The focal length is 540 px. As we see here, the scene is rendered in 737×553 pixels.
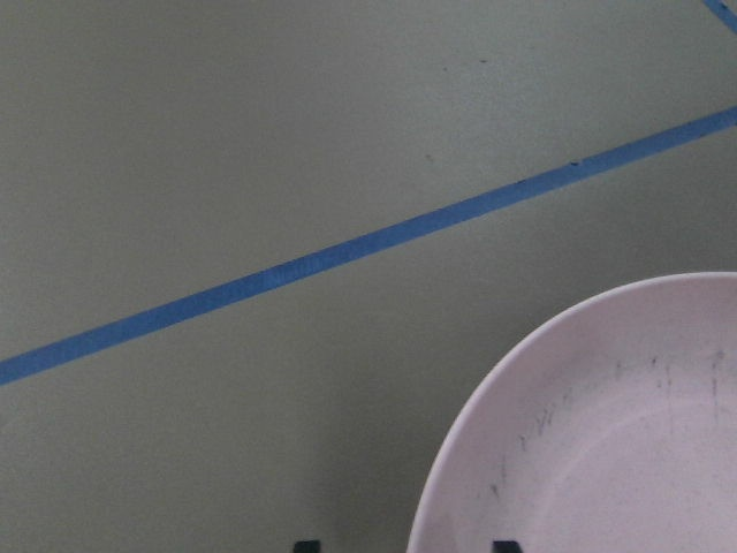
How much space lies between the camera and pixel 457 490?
16.4cm

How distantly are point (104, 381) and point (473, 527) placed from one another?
0.14 meters

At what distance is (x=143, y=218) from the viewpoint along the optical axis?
0.767 feet

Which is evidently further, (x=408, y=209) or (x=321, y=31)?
(x=321, y=31)

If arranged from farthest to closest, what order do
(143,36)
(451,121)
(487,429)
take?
1. (143,36)
2. (451,121)
3. (487,429)

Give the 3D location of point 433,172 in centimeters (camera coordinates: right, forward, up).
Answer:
(3.0, 24.6, 4.9)

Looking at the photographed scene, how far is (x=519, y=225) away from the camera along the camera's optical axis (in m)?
0.23

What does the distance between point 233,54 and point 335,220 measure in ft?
0.39

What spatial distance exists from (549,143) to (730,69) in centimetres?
11.5

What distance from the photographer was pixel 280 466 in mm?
188

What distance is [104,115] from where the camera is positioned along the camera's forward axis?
26.1cm

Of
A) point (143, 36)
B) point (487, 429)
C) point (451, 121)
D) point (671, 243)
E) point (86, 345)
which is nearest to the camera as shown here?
point (487, 429)

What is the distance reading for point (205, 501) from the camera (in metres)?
0.18

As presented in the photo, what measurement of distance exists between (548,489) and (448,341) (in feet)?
0.20

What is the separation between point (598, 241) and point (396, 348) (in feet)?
0.33

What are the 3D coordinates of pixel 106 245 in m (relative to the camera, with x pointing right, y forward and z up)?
(-0.111, 0.227, 0.014)

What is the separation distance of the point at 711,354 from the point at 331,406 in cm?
13.9

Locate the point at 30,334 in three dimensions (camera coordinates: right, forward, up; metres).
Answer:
(-0.133, 0.209, -0.022)

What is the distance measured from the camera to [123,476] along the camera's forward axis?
18.6 centimetres

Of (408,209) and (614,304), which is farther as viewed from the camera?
(408,209)

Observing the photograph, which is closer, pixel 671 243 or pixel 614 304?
pixel 614 304

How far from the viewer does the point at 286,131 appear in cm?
25.6

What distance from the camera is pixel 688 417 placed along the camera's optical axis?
0.631 feet
